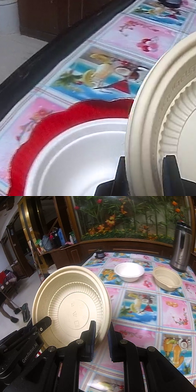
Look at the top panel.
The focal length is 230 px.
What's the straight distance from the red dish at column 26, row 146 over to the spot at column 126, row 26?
roughly 35.2 cm
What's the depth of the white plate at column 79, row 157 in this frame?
roughly 21.0 cm
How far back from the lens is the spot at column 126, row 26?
roughly 47.5 cm
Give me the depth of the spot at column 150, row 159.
roughly 10.2 cm
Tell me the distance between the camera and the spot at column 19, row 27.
roughly 181.6 cm
